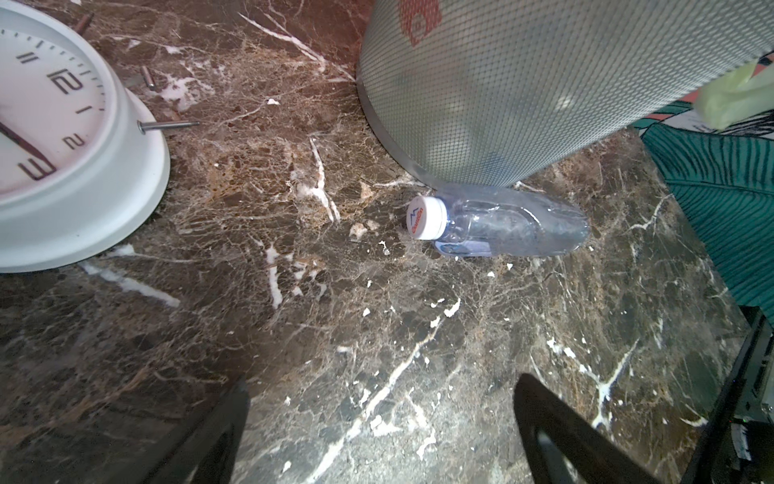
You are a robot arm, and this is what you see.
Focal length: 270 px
- Starting your eye at the white cap at column 432, row 218 in the image and moving it to the white round clock, does your gaze move right or left?
= left
- With one ping from a sonar on the camera, would it pick up the echo off the white round clock after the one off the white cap at column 432, row 218?
= no
- A rangefinder aimed at the white round clock accidentally measured the white cap at column 432, row 218 instead. Is the resulting reading for the white round clock too low or too high?
= too high
- Suppose something hits the white round clock on the side next to the white cap at column 432, row 218. Does the white round clock move left or right in the image?
= left
